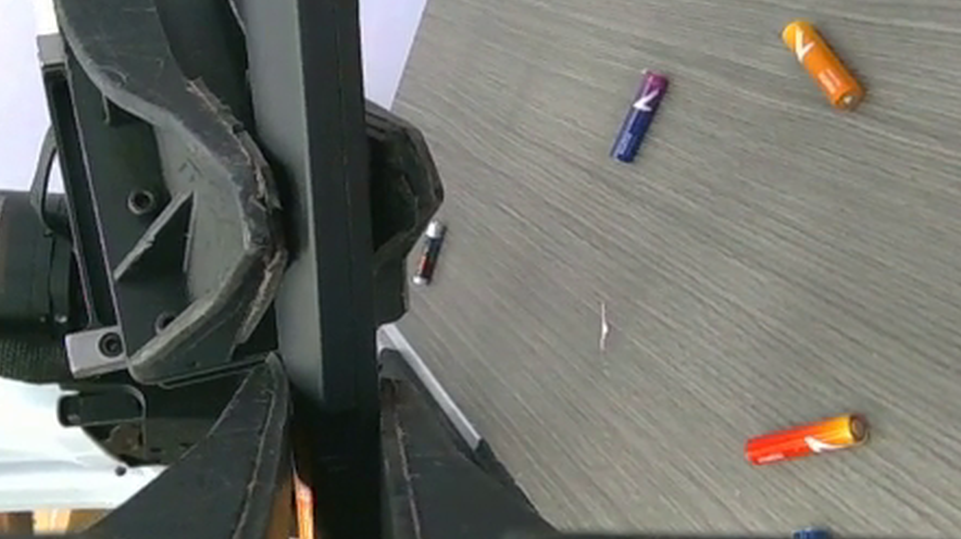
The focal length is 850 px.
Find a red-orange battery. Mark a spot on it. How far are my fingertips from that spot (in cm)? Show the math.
Where the fingertips would meet: at (339, 389), depth ≈ 14.9 cm
Red-orange battery: at (846, 429), depth ≈ 27.8 cm
Ahead = object depth - fingertip depth = 27.8 - 14.9 = 12.9 cm
Right of the fingertips ≈ 16.4 cm
Down from the fingertips ≈ 2.9 cm
Total distance = sqrt(ahead^2 + right^2 + down^2) = sqrt(12.9^2 + 16.4^2 + 2.9^2) = 21.1 cm
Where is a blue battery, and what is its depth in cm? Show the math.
Pixel: (653, 85)
Edge pixels: (619, 158), (658, 74)
Size in pixels = sqrt((658 - 619)^2 + (158 - 74)^2) = 93 px
Real size ≈ 4.2 cm
Depth = focal length * real size / size in pixels = 850 * 4.2 / 93 = 38.4 cm
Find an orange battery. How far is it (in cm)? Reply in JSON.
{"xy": [809, 46], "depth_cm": 31.4}
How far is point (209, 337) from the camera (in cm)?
16.2
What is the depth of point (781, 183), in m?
0.327
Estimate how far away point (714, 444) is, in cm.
33.8
